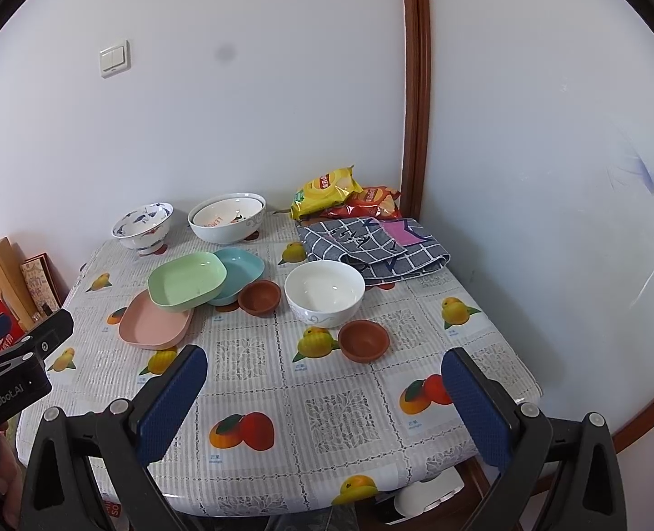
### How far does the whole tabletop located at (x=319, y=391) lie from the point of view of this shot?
34.1 centimeters.

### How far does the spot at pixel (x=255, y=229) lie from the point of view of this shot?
63.2 centimeters.

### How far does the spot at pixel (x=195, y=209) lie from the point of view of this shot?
65.4 centimeters.

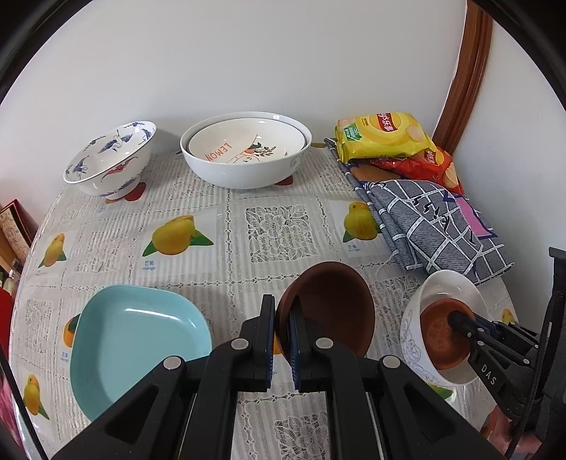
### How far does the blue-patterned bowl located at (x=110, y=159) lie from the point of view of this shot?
29.8 centimeters.

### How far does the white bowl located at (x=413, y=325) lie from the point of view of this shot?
15.3 centimeters.

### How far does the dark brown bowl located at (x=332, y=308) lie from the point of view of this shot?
12.9 centimeters.

